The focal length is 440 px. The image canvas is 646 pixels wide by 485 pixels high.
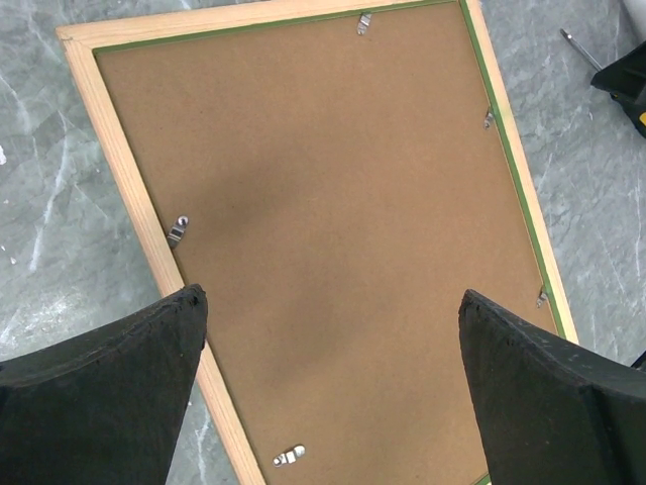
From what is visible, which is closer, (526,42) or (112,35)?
(112,35)

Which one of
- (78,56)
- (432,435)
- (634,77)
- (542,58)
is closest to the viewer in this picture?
(78,56)

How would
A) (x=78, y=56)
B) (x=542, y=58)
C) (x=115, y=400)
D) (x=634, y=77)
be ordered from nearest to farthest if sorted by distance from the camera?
(x=115, y=400), (x=78, y=56), (x=634, y=77), (x=542, y=58)

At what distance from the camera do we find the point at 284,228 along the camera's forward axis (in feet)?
1.04

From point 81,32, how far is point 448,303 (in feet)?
1.07

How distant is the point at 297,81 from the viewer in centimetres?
32.6

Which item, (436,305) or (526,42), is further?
(526,42)

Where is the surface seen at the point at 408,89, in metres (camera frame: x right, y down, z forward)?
(0.072, -0.128, 0.363)

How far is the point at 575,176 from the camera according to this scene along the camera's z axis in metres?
0.45

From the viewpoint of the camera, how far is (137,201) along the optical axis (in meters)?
0.28

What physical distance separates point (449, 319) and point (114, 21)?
0.33 meters

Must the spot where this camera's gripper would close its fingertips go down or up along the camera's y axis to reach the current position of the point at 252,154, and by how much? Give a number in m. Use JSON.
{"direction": "up", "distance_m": 0.080}

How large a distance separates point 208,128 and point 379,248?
0.15 meters

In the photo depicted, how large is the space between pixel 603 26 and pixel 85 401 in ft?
2.02

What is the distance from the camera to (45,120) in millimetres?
272

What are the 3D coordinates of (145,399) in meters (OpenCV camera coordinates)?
(-0.043, 0.038, 0.107)

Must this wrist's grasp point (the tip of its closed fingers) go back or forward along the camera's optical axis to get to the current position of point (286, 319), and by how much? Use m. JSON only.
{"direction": "forward", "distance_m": 0.165}

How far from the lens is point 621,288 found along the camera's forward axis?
0.47m

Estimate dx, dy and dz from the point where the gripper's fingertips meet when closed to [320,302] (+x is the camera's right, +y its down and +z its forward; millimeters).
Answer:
(-5, 26, 175)

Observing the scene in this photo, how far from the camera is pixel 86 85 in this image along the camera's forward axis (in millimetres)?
270

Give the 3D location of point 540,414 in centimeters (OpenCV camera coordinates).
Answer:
(4.3, 3.4, 8.2)

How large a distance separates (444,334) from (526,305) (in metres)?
0.10

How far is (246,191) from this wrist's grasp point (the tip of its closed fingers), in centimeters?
17.6

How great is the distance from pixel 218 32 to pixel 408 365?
28.6cm

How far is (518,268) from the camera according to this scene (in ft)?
1.32

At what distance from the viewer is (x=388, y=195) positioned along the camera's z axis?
0.35m

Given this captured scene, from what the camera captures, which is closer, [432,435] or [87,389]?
[87,389]
